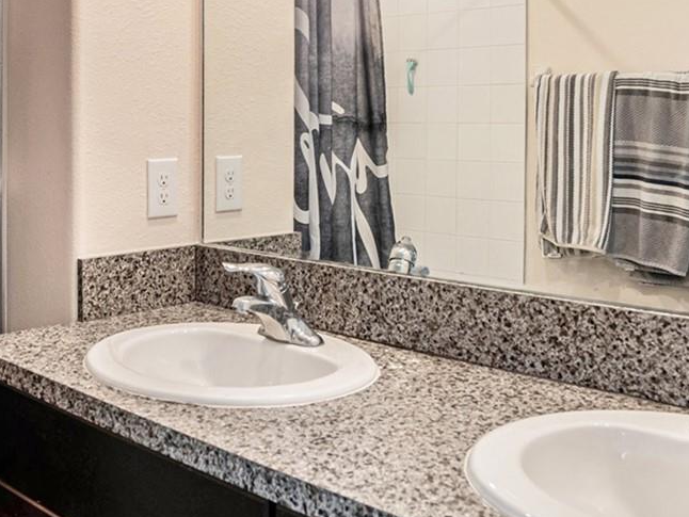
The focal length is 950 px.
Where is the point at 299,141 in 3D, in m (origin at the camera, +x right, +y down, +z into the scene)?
(-0.09, -0.24, 1.92)

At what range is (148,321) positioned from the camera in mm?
1870

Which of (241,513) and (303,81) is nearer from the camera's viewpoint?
(241,513)

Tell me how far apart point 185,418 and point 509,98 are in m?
0.75

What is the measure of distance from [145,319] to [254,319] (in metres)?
0.22

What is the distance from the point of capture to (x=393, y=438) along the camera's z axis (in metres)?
1.25

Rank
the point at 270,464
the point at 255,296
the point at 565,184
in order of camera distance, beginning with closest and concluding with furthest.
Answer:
1. the point at 270,464
2. the point at 565,184
3. the point at 255,296

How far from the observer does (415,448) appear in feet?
3.99

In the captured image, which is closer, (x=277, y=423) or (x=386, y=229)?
(x=277, y=423)

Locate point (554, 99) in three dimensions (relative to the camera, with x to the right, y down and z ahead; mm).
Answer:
(332, -258, 1533)

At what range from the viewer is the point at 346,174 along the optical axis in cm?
185

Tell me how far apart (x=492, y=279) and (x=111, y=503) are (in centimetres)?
69

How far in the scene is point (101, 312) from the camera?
1.90 m

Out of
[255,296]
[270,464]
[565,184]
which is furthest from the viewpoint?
[255,296]

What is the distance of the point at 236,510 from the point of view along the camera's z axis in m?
1.21

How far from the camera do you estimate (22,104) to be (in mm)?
1919

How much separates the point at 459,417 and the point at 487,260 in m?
0.37

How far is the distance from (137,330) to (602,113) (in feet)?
2.92

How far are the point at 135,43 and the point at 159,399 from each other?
821 mm

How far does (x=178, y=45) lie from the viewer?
196 centimetres

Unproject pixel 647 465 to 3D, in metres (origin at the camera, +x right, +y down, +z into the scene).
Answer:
(0.37, 0.25, 1.26)

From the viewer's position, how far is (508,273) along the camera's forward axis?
62.7 inches

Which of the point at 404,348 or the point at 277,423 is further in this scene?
the point at 404,348
